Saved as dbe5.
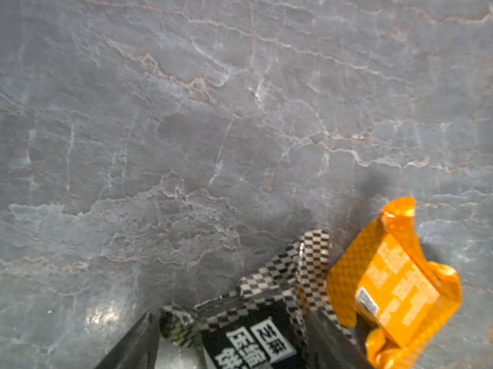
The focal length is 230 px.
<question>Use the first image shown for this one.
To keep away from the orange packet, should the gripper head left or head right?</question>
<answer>left</answer>
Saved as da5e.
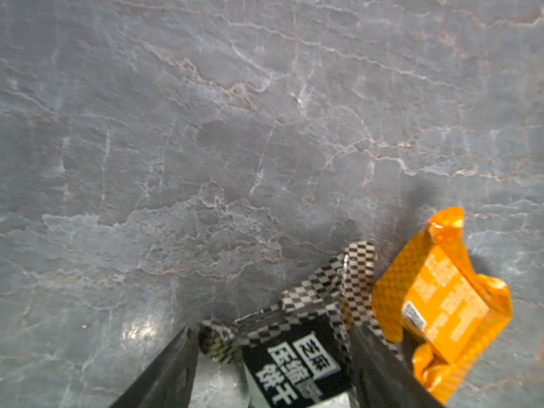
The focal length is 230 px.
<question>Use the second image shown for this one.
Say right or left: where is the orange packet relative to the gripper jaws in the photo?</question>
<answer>right</answer>
